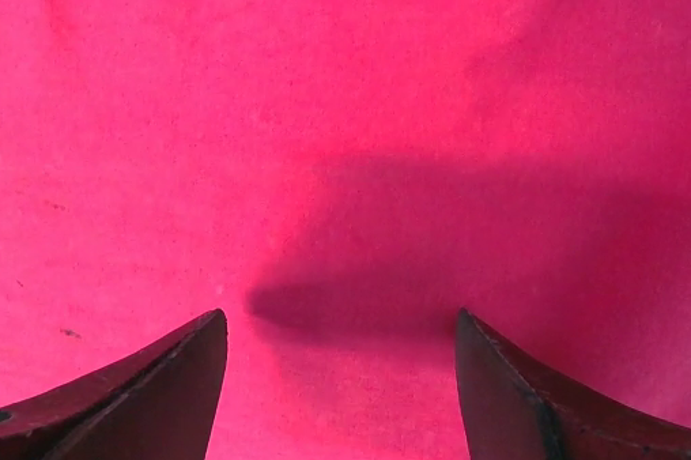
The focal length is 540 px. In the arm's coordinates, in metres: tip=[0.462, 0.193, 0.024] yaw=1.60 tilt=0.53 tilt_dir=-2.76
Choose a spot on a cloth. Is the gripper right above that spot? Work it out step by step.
Cloth: at (339, 139)
Going straight down, the gripper lands at: (343, 316)
Offset right in the picture ~ -0.001 m
Offset up in the picture ~ 0.051 m
Picture right, in the arm's axes = (cos(yaw), sin(yaw)) = (cos(1.60), sin(1.60)) = (-0.029, 1.000)
Picture up, in the arm's axes = (-sin(yaw), cos(yaw)) = (-1.000, -0.029)
Move = offset right * picture right + offset up * picture up = -0.001 * (-0.029, 1.000) + 0.051 * (-1.000, -0.029) = (-0.051, -0.002) m
New position = tip + move = (0.462, 0.193) + (-0.051, -0.002) = (0.411, 0.191) m
Distance to move = sqrt((-0.051)**2 + (-0.002)**2) = 0.051 m
Lined up (within 0.02 m)? 0.051 >= 0.02, so no
